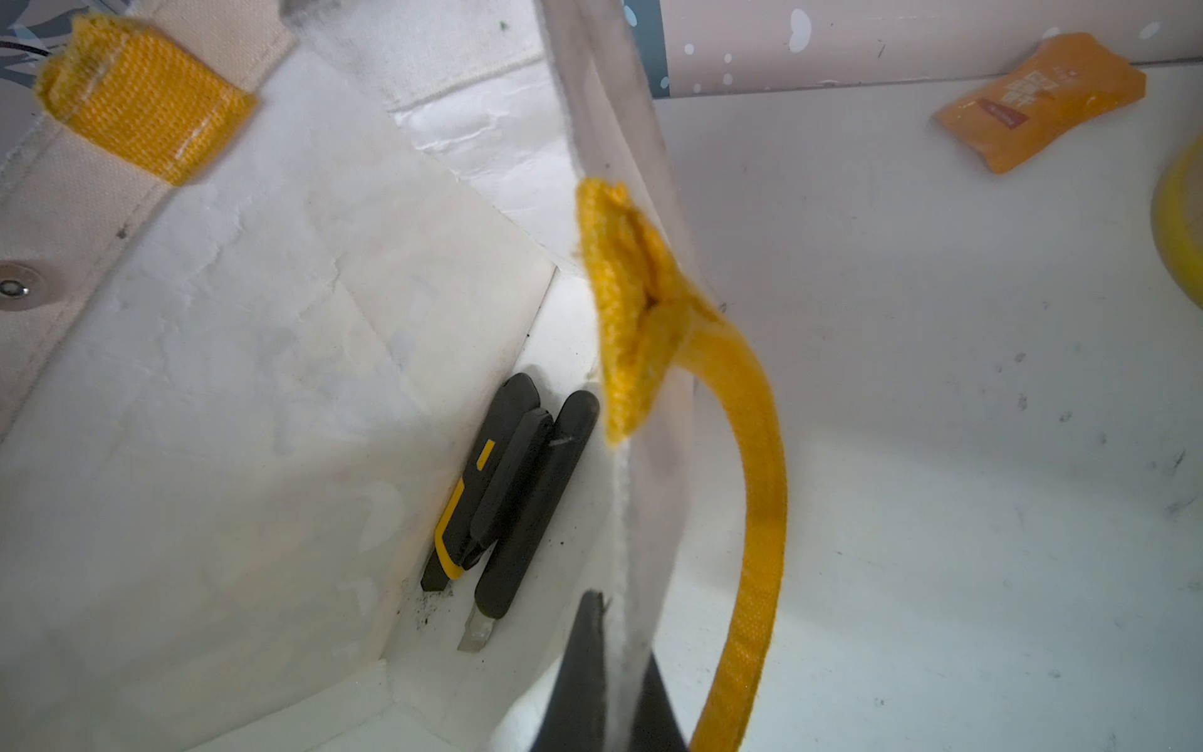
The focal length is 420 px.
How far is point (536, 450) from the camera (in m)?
0.278
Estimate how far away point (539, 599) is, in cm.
27.3
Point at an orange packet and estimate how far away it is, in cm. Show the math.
Location: (1041, 98)
Opposite edges: (1022, 63), (1061, 135)
Span in pixels = √((1061 − 1022)² + (135 − 63)²) = 82 px
Actual span ≈ 5.5 cm
Distance from the camera = focal length × actual span ÷ span in pixels = 420 × 5.5 ÷ 82 = 28.2 cm
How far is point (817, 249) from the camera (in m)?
0.295
